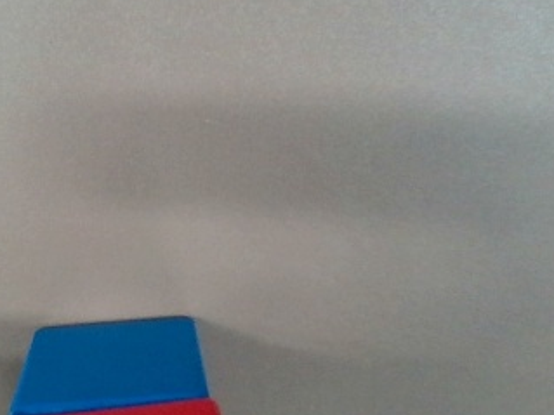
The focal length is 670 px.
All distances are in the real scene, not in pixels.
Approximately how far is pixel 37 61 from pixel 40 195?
38mm

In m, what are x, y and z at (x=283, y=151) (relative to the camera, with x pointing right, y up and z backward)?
(0.001, 0.016, -0.197)

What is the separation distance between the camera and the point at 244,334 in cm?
20.9

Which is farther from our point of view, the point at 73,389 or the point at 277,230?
the point at 277,230

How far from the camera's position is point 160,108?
7.36 inches

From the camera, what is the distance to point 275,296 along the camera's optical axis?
20.7 centimetres

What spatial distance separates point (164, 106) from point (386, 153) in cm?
6.6

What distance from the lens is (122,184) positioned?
0.190 m

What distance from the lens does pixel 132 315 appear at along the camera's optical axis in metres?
0.200

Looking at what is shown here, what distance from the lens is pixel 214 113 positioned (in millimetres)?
190

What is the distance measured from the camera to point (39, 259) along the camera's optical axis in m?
0.190

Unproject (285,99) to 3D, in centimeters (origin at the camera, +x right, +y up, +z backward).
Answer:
(0.2, 3.0, -19.4)

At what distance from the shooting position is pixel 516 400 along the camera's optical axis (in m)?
0.234

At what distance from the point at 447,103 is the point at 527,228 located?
0.048 m

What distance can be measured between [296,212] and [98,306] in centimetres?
6.6

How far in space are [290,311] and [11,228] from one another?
0.289 feet

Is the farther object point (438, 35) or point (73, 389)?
point (438, 35)

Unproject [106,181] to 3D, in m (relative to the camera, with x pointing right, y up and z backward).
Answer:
(-0.049, 0.007, -0.189)

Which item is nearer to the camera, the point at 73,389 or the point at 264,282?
the point at 73,389

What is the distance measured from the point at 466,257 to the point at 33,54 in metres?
0.142

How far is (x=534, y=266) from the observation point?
0.729ft

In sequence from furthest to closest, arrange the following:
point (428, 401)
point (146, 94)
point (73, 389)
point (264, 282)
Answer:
point (428, 401), point (264, 282), point (146, 94), point (73, 389)

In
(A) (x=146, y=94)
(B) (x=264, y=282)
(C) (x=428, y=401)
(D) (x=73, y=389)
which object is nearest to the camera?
(D) (x=73, y=389)
